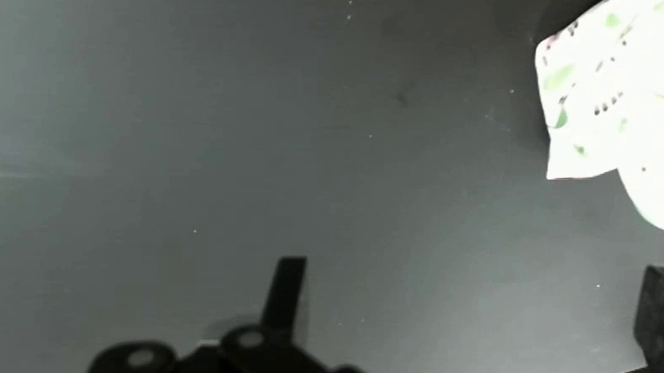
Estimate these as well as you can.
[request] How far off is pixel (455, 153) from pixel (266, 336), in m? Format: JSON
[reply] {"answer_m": 0.241}
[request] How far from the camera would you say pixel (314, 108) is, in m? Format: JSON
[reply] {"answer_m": 0.323}
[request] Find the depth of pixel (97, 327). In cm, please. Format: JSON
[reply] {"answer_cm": 49.6}
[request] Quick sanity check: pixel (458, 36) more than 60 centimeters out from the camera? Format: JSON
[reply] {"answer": false}
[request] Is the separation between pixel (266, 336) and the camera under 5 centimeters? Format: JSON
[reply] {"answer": false}
